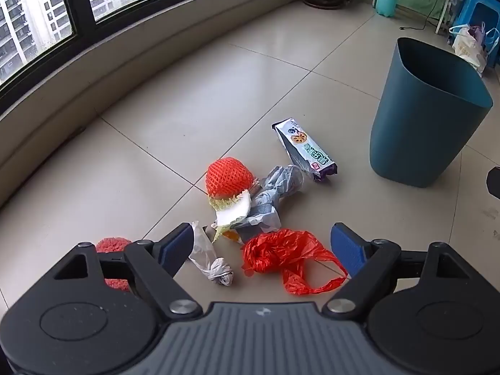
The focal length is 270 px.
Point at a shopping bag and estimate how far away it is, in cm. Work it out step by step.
Pixel: (284, 250)
Edges: (284, 287), (307, 231)
Size in pixels = √((307 − 284)² + (287 − 231)²) = 61 px
Actual size ≈ 10.8 cm
Distance = focal length × actual size / size in pixels = 270 × 10.8 / 61 = 47.8 cm
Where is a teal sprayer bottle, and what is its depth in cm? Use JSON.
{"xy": [386, 3], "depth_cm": 138.1}
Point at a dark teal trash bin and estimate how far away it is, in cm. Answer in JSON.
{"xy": [436, 100], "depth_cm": 40.0}
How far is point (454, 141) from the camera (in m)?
0.45
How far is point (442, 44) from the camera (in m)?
1.26
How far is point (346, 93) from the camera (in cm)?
81.2
